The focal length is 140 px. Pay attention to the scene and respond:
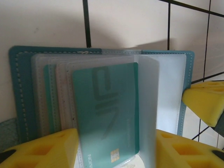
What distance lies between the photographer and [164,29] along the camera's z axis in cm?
14.8

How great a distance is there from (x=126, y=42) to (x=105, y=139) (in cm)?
8.2

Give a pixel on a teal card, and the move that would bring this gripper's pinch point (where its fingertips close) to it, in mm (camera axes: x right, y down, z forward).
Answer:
(105, 112), offset (-6, -14, 7)

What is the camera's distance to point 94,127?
0.098 m

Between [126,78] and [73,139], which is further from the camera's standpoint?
[126,78]

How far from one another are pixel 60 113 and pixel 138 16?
0.105 meters

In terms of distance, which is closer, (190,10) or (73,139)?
(73,139)

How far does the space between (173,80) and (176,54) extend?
0.027 metres

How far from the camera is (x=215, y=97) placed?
0.121 m

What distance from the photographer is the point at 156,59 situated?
127 mm

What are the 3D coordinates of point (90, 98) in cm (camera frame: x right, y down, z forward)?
(-1.4, 0.9, 9.3)

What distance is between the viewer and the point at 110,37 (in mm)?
111

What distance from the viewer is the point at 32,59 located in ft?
0.258

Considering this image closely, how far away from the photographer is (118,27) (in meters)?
0.114

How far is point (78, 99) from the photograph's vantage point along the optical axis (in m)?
0.089

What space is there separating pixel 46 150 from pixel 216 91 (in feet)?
0.483

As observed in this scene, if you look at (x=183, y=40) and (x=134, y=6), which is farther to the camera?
(x=183, y=40)

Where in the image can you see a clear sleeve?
[146, 105]

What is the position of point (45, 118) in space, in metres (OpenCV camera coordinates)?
(-0.040, 0.020, 0.084)
